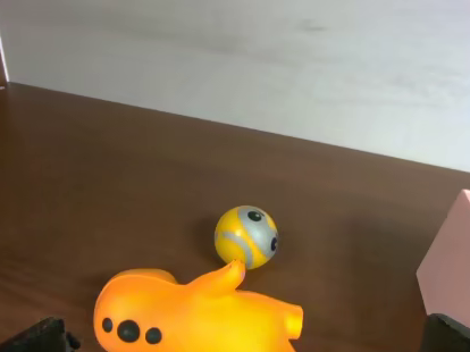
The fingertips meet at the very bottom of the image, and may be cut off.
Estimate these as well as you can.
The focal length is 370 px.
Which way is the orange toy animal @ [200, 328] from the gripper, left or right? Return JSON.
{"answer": "left"}
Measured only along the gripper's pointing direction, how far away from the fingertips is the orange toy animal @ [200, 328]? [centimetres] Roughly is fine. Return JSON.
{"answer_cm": 9}
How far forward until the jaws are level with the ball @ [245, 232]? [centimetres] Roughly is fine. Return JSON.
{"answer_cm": 19}
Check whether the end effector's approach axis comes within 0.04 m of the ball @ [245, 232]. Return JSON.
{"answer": false}
